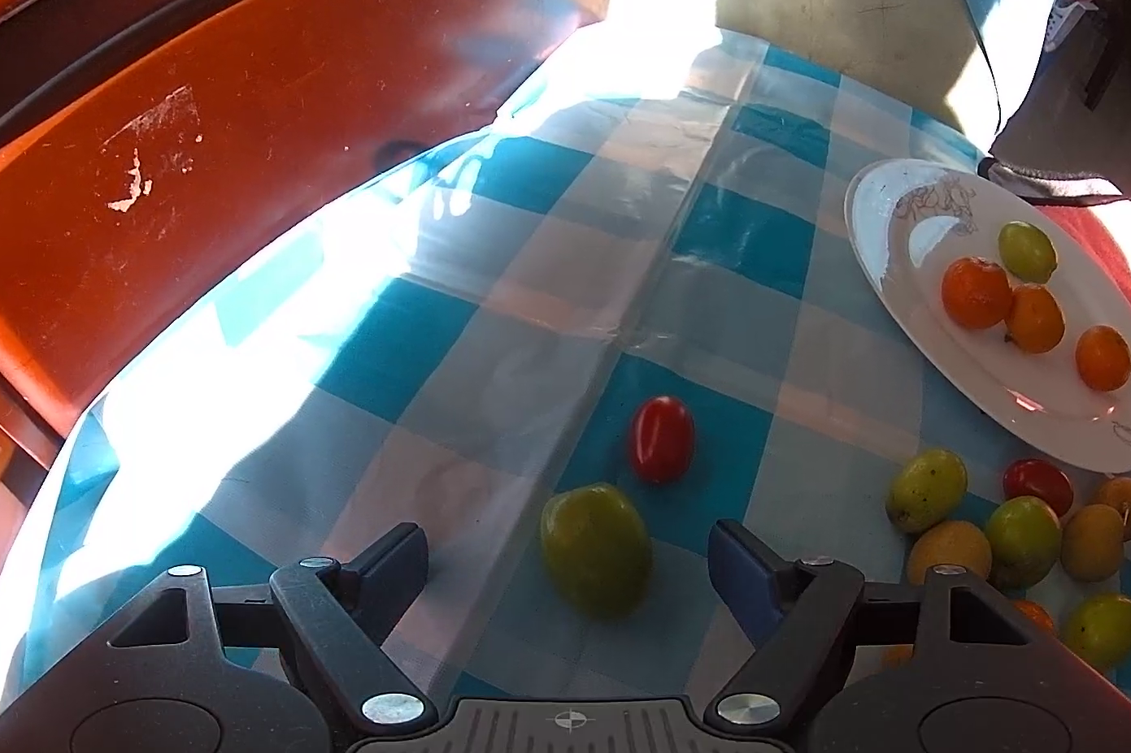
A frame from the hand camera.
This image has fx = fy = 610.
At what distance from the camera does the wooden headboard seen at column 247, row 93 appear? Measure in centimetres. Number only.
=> 15.6
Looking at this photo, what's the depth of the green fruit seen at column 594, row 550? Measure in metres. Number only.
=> 0.144
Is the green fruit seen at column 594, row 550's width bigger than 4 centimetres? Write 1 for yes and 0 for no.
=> 0
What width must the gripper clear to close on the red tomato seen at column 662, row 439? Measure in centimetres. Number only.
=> 2.0
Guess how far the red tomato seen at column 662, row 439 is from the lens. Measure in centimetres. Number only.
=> 17.2
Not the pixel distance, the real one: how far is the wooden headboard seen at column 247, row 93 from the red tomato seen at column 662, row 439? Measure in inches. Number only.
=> 6.6
